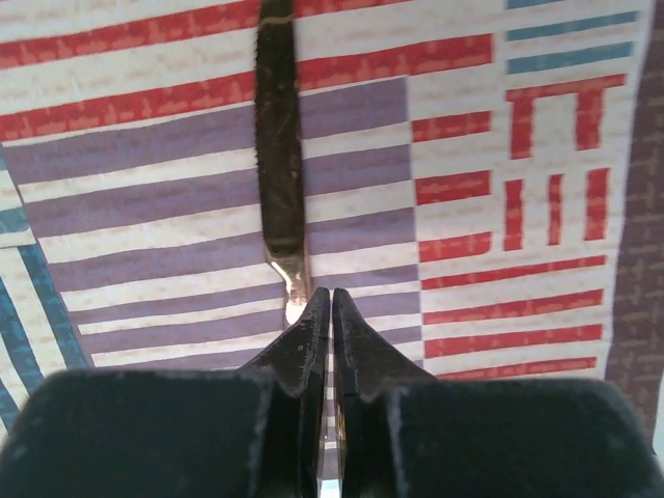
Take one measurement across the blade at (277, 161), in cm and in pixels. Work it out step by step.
Actual span ≈ 1.8 cm
Opposite edges: (257, 163), (301, 160)
Span in the image = √((301 - 257)² + (163 - 160)²) = 44 px
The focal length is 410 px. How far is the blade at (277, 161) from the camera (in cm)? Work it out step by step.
Depth = focal length · actual span / span in the image = 410 · 1.8 / 44 = 16.8 cm
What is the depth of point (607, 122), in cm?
16.1
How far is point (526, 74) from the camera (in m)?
0.155
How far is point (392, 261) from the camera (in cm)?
18.2
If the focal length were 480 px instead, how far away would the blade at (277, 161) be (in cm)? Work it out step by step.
Depth = focal length · actual span / span in the image = 480 · 1.8 / 44 = 19.6 cm
